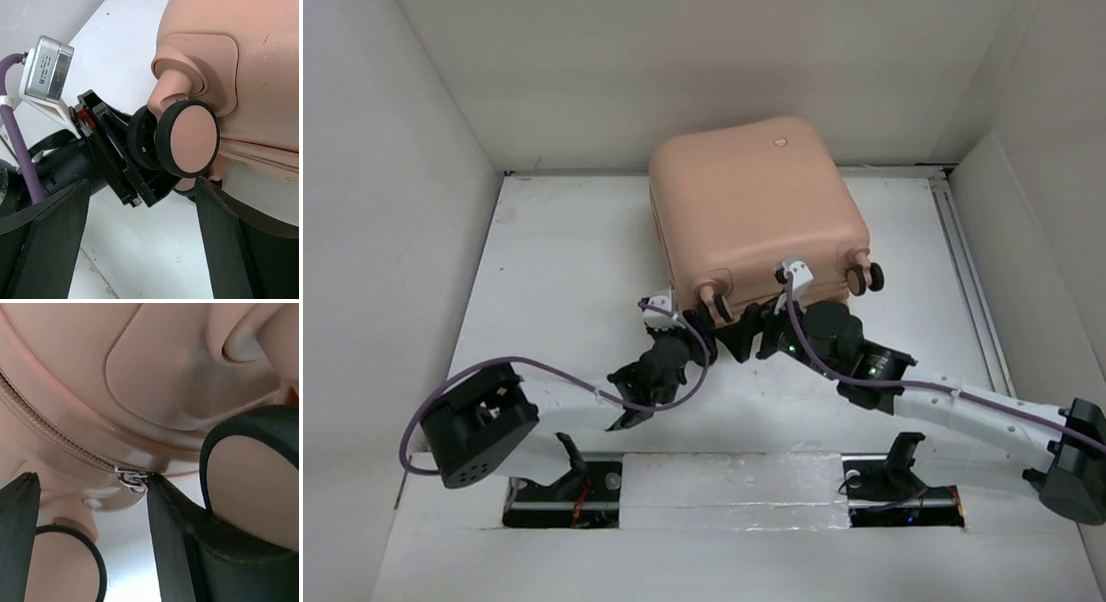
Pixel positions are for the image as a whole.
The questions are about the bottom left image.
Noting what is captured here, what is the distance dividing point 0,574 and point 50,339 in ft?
0.211

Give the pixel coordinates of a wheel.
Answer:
[61,590]

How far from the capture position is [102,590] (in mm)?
182

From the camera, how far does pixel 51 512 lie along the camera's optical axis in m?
0.189

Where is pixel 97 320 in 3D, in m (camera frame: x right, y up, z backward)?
(-0.013, 0.033, -0.088)

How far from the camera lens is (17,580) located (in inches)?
4.26

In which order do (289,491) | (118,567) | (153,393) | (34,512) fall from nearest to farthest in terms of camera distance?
(289,491) → (153,393) → (34,512) → (118,567)

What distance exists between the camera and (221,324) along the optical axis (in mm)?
82

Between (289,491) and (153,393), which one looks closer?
(289,491)

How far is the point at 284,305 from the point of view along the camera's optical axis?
0.077 meters

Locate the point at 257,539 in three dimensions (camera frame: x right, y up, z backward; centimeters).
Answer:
(2.3, -1.9, -8.2)

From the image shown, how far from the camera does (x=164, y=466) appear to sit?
13.4 centimetres

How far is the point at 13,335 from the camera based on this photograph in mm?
97

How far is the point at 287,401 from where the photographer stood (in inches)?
3.55

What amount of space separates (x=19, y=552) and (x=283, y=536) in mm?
76

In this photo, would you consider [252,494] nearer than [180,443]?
Yes

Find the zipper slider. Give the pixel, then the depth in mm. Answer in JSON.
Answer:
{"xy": [132, 480], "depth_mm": 144}

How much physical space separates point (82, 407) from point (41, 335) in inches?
0.95
